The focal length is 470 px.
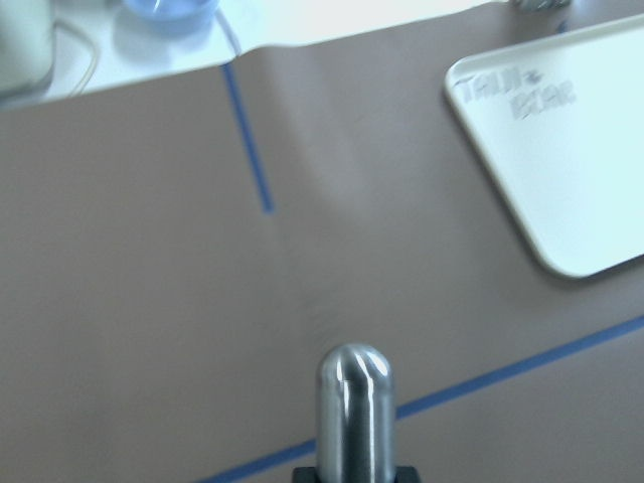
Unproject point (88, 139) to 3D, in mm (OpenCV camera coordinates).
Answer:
(-215, -96, 428)

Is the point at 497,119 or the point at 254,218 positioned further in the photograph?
the point at 497,119

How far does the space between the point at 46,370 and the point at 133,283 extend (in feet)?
0.295

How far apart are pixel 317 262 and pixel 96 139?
0.233m

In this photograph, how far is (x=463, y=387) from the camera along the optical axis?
373 millimetres

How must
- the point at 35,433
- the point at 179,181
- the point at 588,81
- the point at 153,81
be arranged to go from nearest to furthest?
1. the point at 35,433
2. the point at 179,181
3. the point at 153,81
4. the point at 588,81

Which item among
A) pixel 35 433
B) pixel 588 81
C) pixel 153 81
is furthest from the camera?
pixel 588 81

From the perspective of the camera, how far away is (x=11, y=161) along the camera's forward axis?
1.362ft

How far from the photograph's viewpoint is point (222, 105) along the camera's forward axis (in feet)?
1.476

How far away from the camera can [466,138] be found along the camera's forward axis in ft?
1.493

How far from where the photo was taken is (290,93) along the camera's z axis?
460mm

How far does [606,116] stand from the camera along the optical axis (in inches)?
18.67

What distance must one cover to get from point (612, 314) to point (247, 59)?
16.33 inches

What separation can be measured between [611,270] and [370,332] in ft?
0.743

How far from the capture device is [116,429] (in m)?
0.347

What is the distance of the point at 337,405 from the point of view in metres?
0.137

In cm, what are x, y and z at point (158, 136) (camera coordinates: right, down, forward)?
(-15.2, -10.0, 43.3)

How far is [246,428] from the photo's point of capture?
353 millimetres

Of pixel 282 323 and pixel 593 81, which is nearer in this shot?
pixel 282 323

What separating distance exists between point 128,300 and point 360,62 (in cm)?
31.9

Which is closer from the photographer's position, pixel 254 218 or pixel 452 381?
pixel 452 381

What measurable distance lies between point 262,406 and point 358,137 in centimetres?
25.6

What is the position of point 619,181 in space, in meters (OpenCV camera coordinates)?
(0.285, -0.060, 0.449)
